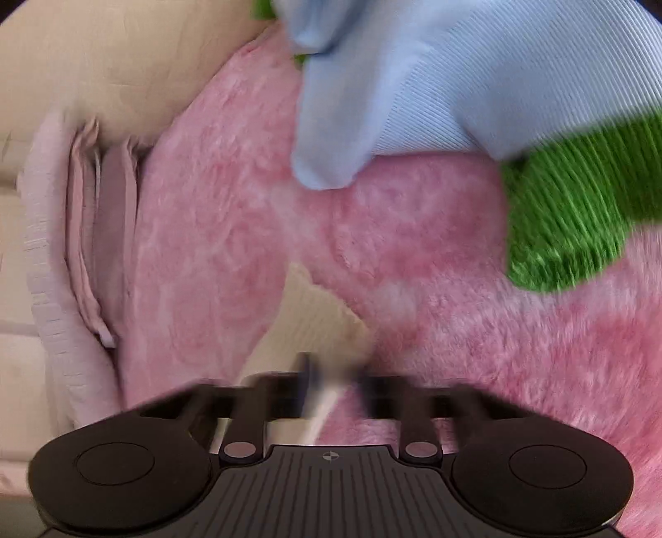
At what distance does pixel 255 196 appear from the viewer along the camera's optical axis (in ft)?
0.882

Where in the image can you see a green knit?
[579,207]

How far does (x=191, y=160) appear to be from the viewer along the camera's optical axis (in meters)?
0.387

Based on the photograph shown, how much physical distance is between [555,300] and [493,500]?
105 mm

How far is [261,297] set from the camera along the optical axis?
9.97 inches

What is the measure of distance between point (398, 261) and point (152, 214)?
0.489 meters

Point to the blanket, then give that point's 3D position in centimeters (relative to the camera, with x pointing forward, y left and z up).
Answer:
(454, 330), at (14.2, -5.9, -2.1)

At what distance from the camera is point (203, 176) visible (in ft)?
1.162

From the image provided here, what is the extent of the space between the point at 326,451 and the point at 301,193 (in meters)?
0.199

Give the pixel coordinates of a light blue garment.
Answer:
(454, 82)

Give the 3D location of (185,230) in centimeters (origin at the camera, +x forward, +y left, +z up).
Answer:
(37.5, 19.4, 7.7)

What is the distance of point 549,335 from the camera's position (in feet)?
0.365

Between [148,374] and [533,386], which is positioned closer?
[533,386]

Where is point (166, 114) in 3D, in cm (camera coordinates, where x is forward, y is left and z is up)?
(41.0, 28.1, 29.3)

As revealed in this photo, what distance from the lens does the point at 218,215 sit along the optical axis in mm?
317

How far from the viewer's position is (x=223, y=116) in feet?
1.090

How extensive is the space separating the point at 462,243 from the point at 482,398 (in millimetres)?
86

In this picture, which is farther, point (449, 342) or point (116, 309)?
point (116, 309)

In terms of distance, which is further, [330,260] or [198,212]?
[198,212]

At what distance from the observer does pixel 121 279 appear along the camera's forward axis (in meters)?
0.510
